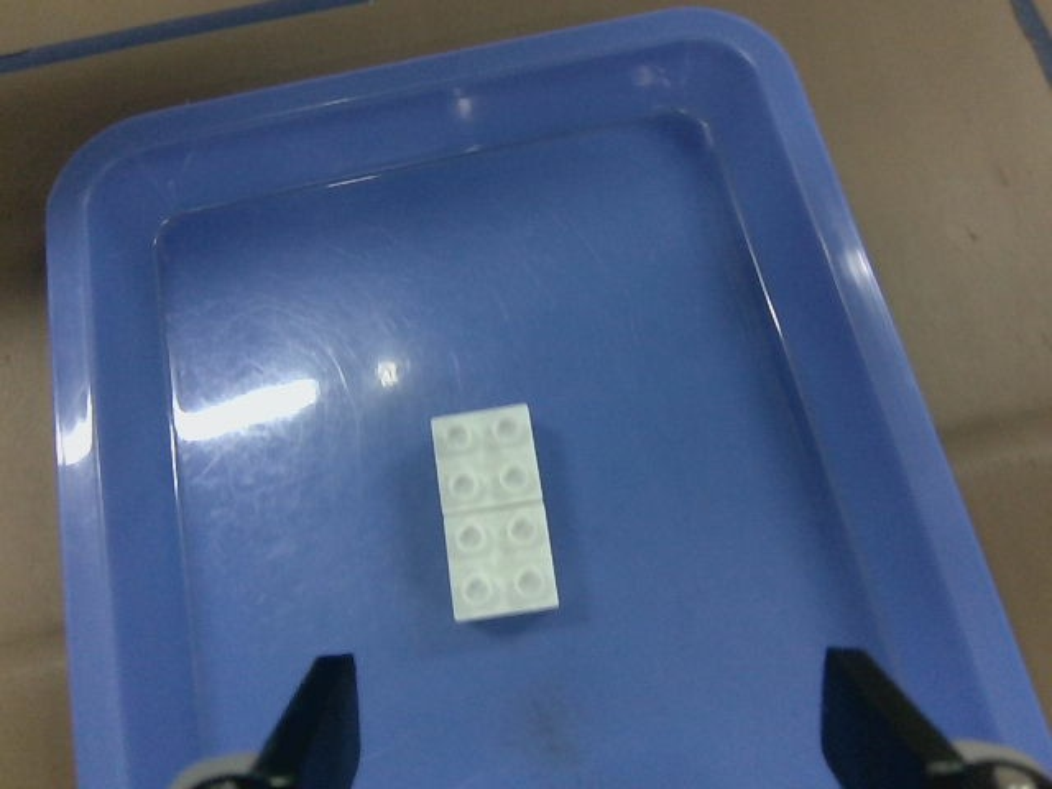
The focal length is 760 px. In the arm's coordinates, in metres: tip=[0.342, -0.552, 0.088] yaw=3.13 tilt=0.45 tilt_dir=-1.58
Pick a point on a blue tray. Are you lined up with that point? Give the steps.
Blue tray: at (589, 226)
Where the gripper would land: (570, 666)
Error right in the image ≈ 0.012 m
Error up in the image ≈ 0.155 m
Image right, in the arm's axes = (cos(yaw), sin(yaw)) = (cos(3.13), sin(3.13)) = (-1.000, 0.012)
Image up, in the arm's axes = (-sin(yaw), cos(yaw)) = (-0.012, -1.000)
Move = error right × image right + error up × image up = 0.012 × (-1.000, 0.012) + 0.155 × (-0.012, -1.000) = (-0.014, -0.155) m
Target = tip + move = (0.342, -0.552) + (-0.014, -0.155) = (0.328, -0.707) m
Length of the move = √((-0.014)² + (-0.155)²) = 0.156 m
Lined up (within 0.02 m)? 0.156 ≥ 0.02, so no
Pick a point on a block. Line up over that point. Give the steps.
Block: at (498, 546)
Where the gripper would land: (570, 666)
Error right in the image ≈ -0.021 m
Error up in the image ≈ 0.035 m
Image right, in the arm's axes = (cos(yaw), sin(yaw)) = (cos(3.13), sin(3.13)) = (-1.000, 0.012)
Image up, in the arm's axes = (-sin(yaw), cos(yaw)) = (-0.012, -1.000)
Move = error right × image right + error up × image up = -0.021 × (-1.000, 0.012) + 0.035 × (-0.012, -1.000) = (0.021, -0.035) m
Target = tip + move = (0.342, -0.552) + (0.021, -0.035) = (0.363, -0.587) m
Length of the move = √(0.021² + (-0.035)²) = 0.041 m
Already lined up (within 0.02 m)? 0.041 ≥ 0.02, so no
